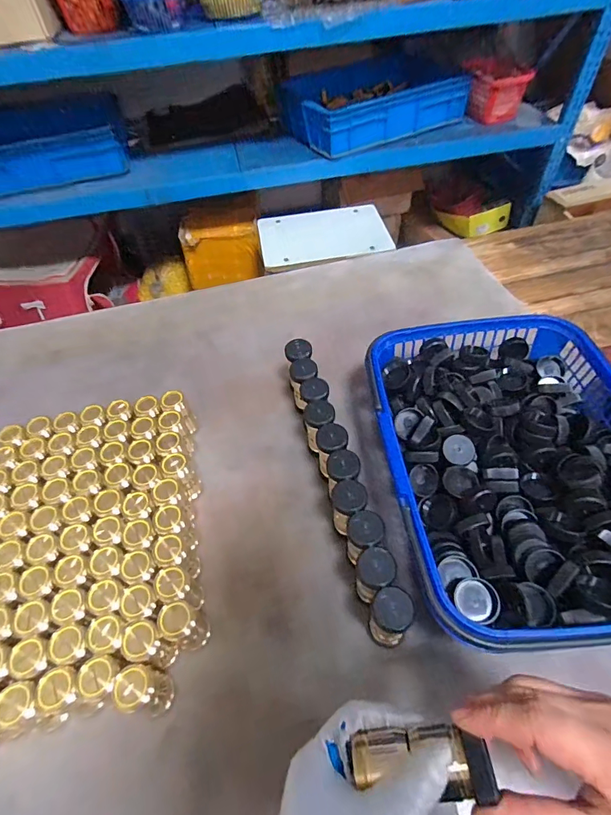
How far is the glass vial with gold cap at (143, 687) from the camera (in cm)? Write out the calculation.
Endpoints: (112, 690), (174, 690)
Physical size ~ 5.3 cm
Size in the image = 174 - 112 = 62 px
Focal length ~ 410 px
Depth = focal length * physical size / size in the image = 410 * 5.3 / 62 = 35.0 cm
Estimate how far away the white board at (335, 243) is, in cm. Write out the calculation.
Endpoints: (260, 248), (386, 226)
Physical size ~ 33.9 cm
Size in the image = sqrt((386 - 260)**2 + (248 - 226)**2) = 128 px
Depth = focal length * physical size / size in the image = 410 * 33.9 / 128 = 108.6 cm
